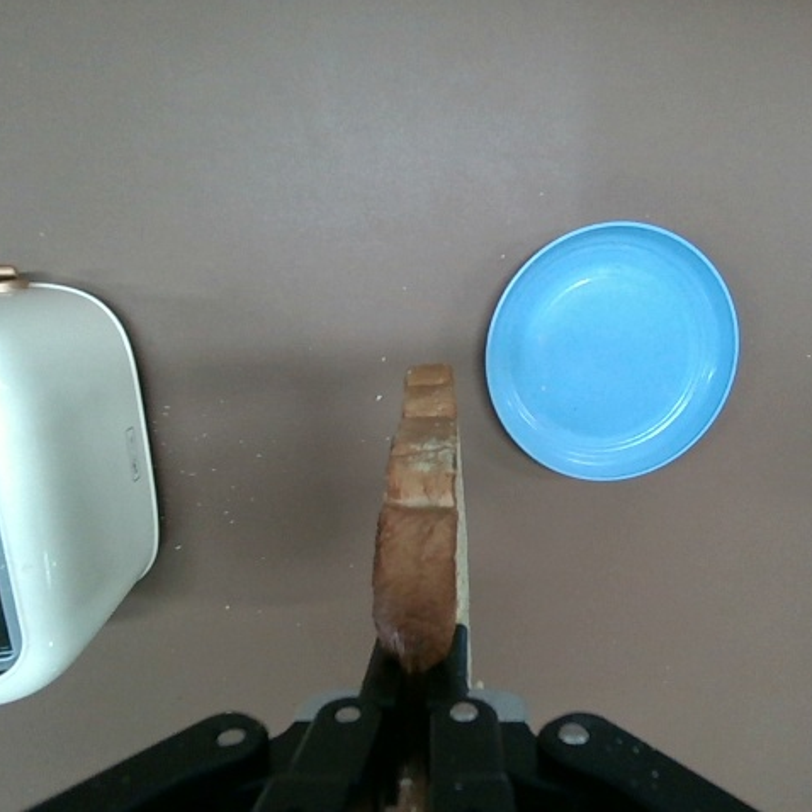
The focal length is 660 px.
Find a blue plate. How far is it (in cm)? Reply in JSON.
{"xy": [614, 337], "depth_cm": 51.3}
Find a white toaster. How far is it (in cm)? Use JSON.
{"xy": [36, 513], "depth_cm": 34.3}
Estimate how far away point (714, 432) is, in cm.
55.1
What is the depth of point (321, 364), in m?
0.498
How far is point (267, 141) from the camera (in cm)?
45.6
